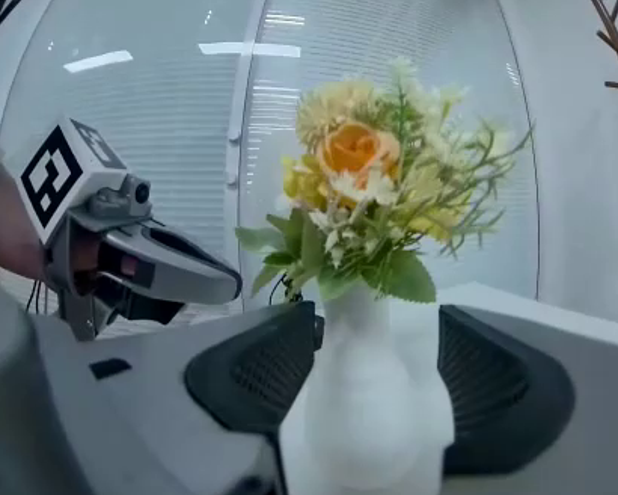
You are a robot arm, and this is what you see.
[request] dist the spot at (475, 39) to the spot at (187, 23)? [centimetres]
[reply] 109.5 cm or so.
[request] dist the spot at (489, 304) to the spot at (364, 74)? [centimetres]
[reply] 74.0 cm or so.
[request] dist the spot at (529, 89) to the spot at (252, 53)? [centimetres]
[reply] 115.8 cm or so.
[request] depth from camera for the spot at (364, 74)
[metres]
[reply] It's about 0.537 m away.
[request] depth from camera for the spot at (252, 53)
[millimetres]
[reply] Estimated at 513 mm.
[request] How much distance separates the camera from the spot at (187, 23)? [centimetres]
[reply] About 48.5 cm.
